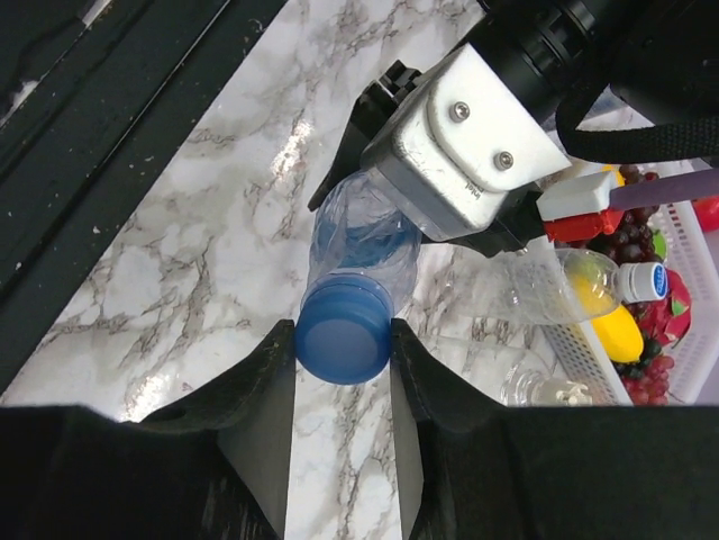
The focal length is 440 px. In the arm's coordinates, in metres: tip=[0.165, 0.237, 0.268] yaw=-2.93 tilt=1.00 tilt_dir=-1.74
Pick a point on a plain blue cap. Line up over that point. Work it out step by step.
Plain blue cap: at (343, 334)
Spot straight below the gripper: (344, 330)
Error right in the picture ≈ -0.007 m
Error up in the picture ≈ 0.000 m
Picture right, in the arm's axes = (cos(yaw), sin(yaw)) = (cos(-2.93), sin(-2.93)) = (-0.978, -0.210)
Picture up, in the arm's axes = (-sin(yaw), cos(yaw)) = (0.210, -0.978)
Move = error right × picture right + error up × picture up = -0.007 × (-0.978, -0.210) + 0.000 × (0.210, -0.978) = (0.007, 0.001) m
New position = tip + move = (0.165, 0.237) + (0.007, 0.001) = (0.172, 0.238) m
Length of the move = √(0.007² + 0.001²) = 0.007 m
Lined up already (within 0.02 m)? 0.007 < 0.02, so yes
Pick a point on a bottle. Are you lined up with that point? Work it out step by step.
Bottle: at (565, 286)
Spot straight below the gripper: (344, 330)
Error right in the picture ≈ 0.270 m
Error up in the picture ≈ 0.013 m
Picture right, in the arm's axes = (cos(yaw), sin(yaw)) = (cos(-2.93), sin(-2.93)) = (-0.978, -0.210)
Picture up, in the arm's axes = (-sin(yaw), cos(yaw)) = (0.210, -0.978)
Move = error right × picture right + error up × picture up = 0.270 × (-0.978, -0.210) + 0.013 × (0.210, -0.978) = (-0.261, -0.069) m
New position = tip + move = (0.165, 0.237) + (-0.261, -0.069) = (-0.096, 0.168) m
Length of the move = √((-0.261)² + (-0.069)²) = 0.270 m
Lined up (within 0.02 m)? 0.270 ≥ 0.02, so no
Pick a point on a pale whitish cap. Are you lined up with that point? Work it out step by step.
Pale whitish cap: at (643, 281)
Spot straight below the gripper: (344, 330)
Error right in the picture ≈ 0.286 m
Error up in the picture ≈ 0.016 m
Picture right, in the arm's axes = (cos(yaw), sin(yaw)) = (cos(-2.93), sin(-2.93)) = (-0.978, -0.210)
Picture up, in the arm's axes = (-sin(yaw), cos(yaw)) = (0.210, -0.978)
Move = error right × picture right + error up × picture up = 0.286 × (-0.978, -0.210) + 0.016 × (0.210, -0.978) = (-0.276, -0.076) m
New position = tip + move = (0.165, 0.237) + (-0.276, -0.076) = (-0.111, 0.161) m
Length of the move = √((-0.276)² + (-0.076)²) = 0.286 m
Lined up (within 0.02 m)? 0.286 ≥ 0.02, so no
